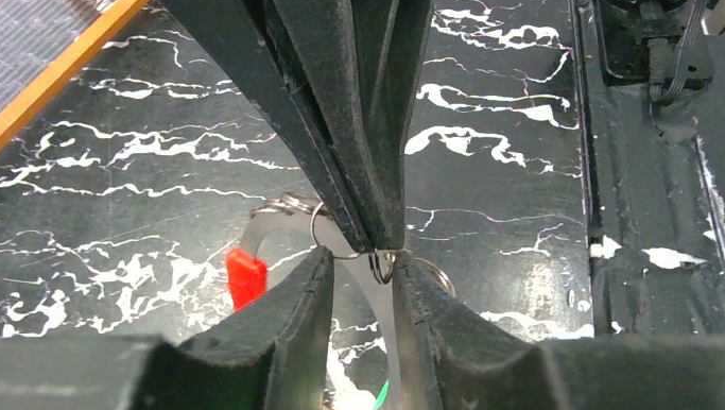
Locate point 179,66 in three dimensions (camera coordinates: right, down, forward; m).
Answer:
(-0.153, -0.116, 0.384)

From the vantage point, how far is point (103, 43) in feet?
1.268

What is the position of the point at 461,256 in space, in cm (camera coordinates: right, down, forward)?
(5.8, 3.0, 27.0)

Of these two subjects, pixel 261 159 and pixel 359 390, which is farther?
pixel 261 159

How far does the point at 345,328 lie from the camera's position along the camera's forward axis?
0.846ft

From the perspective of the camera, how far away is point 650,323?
24.1cm

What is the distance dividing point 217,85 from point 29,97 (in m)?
0.143

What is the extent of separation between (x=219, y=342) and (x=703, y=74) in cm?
36.1

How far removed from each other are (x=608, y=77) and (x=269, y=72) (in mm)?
297

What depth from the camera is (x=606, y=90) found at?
0.320 meters

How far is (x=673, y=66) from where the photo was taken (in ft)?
1.000

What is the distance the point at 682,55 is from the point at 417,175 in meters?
0.194

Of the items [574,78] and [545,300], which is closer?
[545,300]

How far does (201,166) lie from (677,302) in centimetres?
30.8

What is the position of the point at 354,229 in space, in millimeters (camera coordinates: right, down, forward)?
(-2, 7, 126)

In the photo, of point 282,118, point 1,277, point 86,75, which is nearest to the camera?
point 282,118

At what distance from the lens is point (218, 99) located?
14.16 inches

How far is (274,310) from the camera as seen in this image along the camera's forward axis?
91 millimetres

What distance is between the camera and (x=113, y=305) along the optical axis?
0.283 meters

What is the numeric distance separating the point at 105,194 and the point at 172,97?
3.70 inches

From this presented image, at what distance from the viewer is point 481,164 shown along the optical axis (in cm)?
29.9

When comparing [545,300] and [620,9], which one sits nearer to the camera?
[545,300]

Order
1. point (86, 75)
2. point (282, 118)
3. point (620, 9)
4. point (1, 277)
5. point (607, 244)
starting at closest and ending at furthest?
point (282, 118)
point (607, 244)
point (1, 277)
point (620, 9)
point (86, 75)
